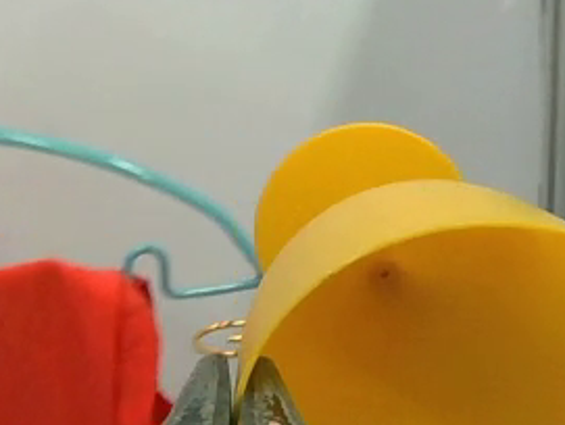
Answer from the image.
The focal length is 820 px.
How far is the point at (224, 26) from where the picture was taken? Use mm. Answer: About 645 millimetres
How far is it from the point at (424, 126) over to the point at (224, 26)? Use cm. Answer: About 25 centimetres
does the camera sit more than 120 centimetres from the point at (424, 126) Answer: No
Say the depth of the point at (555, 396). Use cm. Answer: About 16 centimetres
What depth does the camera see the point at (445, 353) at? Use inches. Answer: About 7 inches
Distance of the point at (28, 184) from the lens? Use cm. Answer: About 57 centimetres
